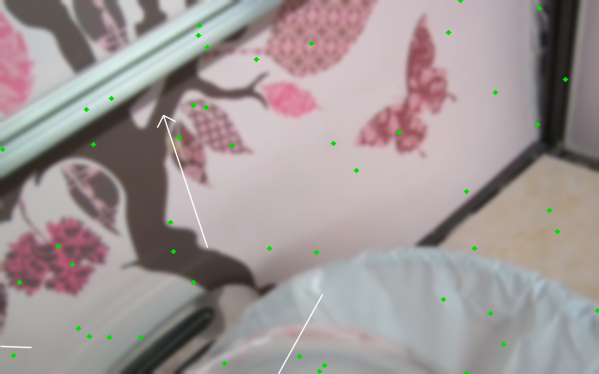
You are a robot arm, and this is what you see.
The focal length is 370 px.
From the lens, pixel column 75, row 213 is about 354 millimeters away.
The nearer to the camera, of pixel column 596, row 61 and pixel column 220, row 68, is pixel column 220, row 68.
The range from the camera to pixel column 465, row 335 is 226 millimeters.
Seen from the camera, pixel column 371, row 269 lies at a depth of 240 millimeters.
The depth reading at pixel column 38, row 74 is 307 millimeters.
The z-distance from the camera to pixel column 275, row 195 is 469 millimeters.
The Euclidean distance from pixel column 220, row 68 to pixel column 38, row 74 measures 153 millimeters.
